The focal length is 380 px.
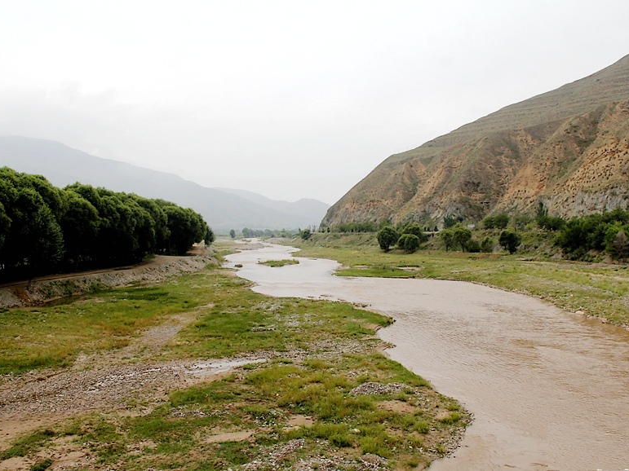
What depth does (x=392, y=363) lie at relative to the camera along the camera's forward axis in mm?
19821

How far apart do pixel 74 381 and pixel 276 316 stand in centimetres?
1678

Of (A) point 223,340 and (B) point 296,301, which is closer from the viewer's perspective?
(A) point 223,340

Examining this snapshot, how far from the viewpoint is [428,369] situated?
64.6 feet

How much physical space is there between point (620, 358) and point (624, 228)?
5210cm

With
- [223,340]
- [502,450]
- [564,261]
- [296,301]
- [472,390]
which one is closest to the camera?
[502,450]

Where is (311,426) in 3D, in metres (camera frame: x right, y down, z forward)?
(-0.13, 6.28, 12.61)

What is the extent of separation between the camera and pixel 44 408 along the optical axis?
13709mm

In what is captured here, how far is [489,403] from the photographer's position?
50.8 ft

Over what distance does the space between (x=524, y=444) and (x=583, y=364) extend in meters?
10.8

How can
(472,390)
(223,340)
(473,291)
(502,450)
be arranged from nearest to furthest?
(502,450) → (472,390) → (223,340) → (473,291)

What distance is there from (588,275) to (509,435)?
4408cm

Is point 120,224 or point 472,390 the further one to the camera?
point 120,224

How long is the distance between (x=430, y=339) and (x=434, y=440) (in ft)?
45.9

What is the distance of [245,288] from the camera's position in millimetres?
48329

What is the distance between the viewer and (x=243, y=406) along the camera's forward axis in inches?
551

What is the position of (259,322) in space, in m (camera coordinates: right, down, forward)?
(-4.33, 6.72, 29.36)

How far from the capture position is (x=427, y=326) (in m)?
29.5

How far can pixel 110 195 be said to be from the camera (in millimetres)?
56889

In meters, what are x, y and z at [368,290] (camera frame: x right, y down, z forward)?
(6.64, 6.95, 48.81)

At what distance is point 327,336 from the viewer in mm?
25429

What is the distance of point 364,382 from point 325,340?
809cm

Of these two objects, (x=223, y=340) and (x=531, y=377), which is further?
(x=223, y=340)
